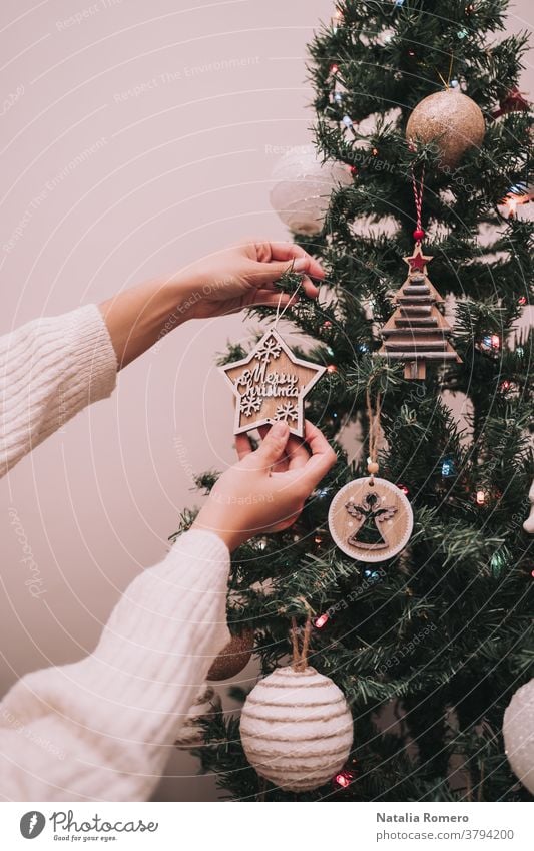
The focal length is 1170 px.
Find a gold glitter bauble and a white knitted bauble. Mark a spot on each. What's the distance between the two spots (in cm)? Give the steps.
Gold glitter bauble: at (447, 124), depth ≈ 101.6 cm
White knitted bauble: at (297, 729), depth ≈ 94.8 cm
Difference across the image ≈ 52.2 cm
Depth difference = 101.6 − 94.8 = 6.8 cm
Straight-line distance = √(difference across the image² + depth difference²) = √(52.2² + 6.8²) = 52.6 cm
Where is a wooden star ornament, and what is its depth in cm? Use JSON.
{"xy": [271, 385], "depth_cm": 106.8}
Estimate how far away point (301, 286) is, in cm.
108.4
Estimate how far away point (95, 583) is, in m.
1.316
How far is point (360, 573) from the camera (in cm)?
104.4
